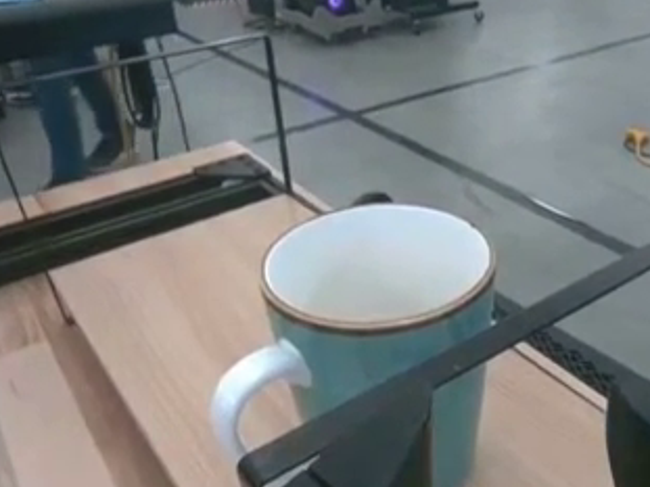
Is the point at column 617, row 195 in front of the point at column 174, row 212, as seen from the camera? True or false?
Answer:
false
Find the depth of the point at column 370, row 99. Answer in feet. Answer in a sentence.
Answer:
The photo places the point at column 370, row 99 at a depth of 12.1 ft.
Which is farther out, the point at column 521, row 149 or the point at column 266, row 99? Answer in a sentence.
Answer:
Between the point at column 521, row 149 and the point at column 266, row 99, the object deeper in the scene is the point at column 266, row 99.
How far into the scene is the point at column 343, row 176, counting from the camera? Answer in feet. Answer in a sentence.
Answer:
From the lens, the point at column 343, row 176 is about 9.4 ft away.
